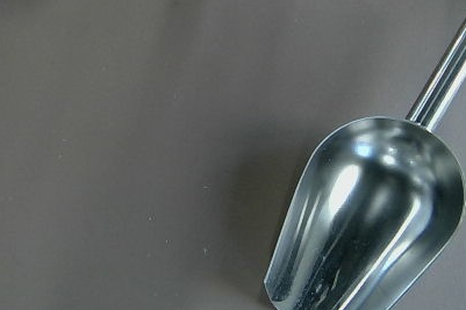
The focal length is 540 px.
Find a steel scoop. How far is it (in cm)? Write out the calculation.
Pixel: (379, 201)
Edge pixels: (346, 125), (464, 203)
Size in the image = √((464 − 346)² + (203 − 125)²) = 141 px
Physical size ≈ 8.3 cm
Depth = focal length × physical size ÷ size in the image = 540 × 8.3 ÷ 141 = 31.8 cm
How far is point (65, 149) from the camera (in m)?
0.379
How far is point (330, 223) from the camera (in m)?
0.346
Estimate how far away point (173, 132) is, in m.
0.378
